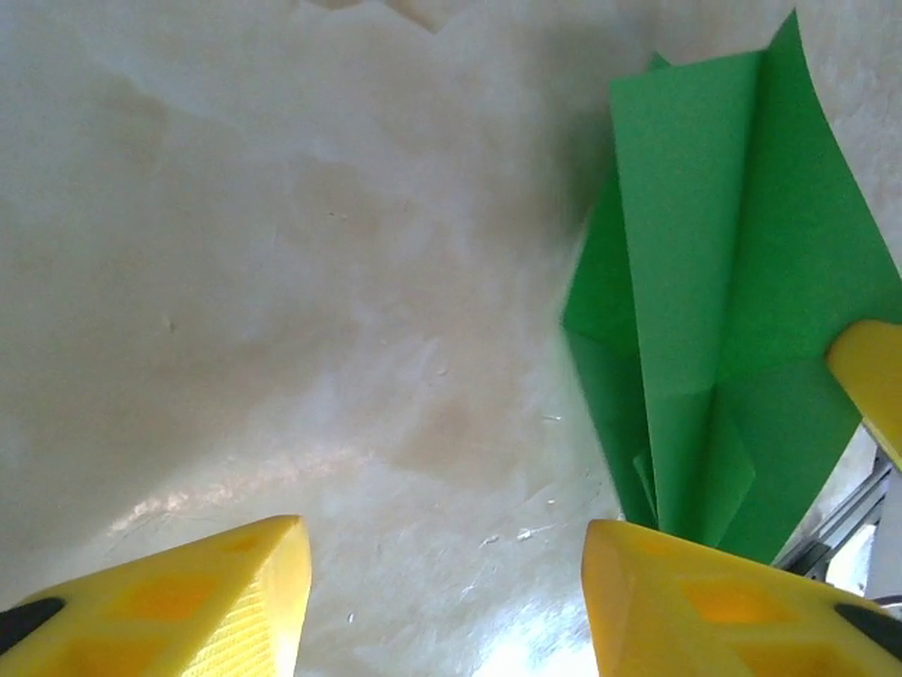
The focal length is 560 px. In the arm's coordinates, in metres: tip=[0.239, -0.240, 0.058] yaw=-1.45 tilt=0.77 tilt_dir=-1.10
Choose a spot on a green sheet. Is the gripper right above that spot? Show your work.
Green sheet: pixel (734, 253)
Spot straight below the gripper: (312, 462)
Offset right in the image ≈ 0.114 m
Offset up in the image ≈ 0.045 m
Image right, in the arm's axes = (cos(yaw), sin(yaw)) = (cos(-1.45), sin(-1.45)) = (0.121, -0.993)
Image up, in the arm's axes = (-sin(yaw), cos(yaw)) = (0.993, 0.121)
Move = offset right × image right + offset up × image up = 0.114 × (0.121, -0.993) + 0.045 × (0.993, 0.121) = (0.058, -0.108) m
New position = tip + move = (0.239, -0.240) + (0.058, -0.108) = (0.297, -0.348) m
Length of the move = √(0.058² + (-0.108)²) = 0.123 m
Lined up (within 0.02 m)? 0.123 ≥ 0.02, so no
